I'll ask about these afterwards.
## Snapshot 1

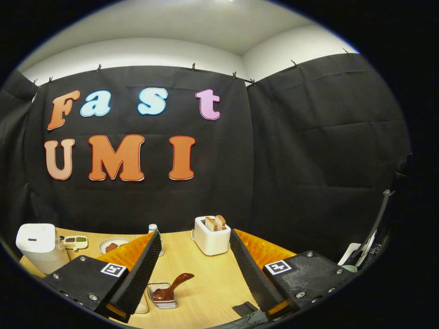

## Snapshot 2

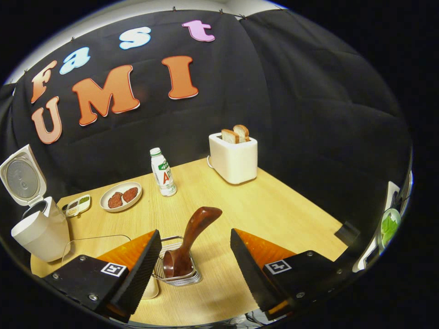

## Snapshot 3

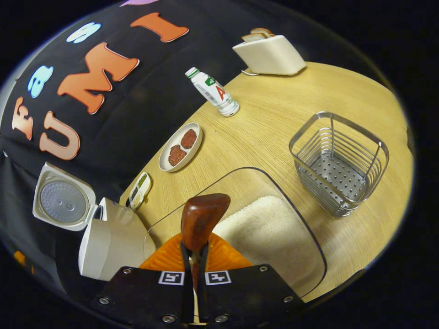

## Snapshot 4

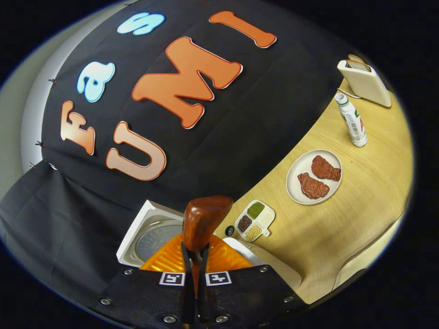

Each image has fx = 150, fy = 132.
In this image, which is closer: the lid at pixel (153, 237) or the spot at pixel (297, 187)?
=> The lid at pixel (153, 237).
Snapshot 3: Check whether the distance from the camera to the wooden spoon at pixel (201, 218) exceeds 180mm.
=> No.
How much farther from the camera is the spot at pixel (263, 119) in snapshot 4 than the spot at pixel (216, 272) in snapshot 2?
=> 356mm.
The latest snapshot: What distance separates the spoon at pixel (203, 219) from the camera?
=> ~77mm.
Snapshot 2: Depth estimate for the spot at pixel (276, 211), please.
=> ~379mm.
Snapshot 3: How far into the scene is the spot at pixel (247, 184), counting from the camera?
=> ~268mm.
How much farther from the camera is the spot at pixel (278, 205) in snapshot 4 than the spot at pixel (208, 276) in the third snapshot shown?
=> 439mm.
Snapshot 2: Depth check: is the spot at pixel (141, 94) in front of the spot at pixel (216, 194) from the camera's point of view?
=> No.
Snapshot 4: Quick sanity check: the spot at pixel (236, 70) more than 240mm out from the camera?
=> Yes.
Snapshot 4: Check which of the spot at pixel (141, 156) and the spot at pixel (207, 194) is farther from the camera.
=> The spot at pixel (207, 194).
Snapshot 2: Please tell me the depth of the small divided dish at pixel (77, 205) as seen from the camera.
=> ~427mm.
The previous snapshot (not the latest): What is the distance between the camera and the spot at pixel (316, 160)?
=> ~194mm.
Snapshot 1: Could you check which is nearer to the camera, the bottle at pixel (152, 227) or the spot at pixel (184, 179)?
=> The bottle at pixel (152, 227).
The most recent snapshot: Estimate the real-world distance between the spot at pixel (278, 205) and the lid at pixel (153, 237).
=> ~437mm.
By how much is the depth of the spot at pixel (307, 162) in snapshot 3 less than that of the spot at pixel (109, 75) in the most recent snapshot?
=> 175mm.
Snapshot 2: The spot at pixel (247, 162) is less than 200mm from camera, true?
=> No.
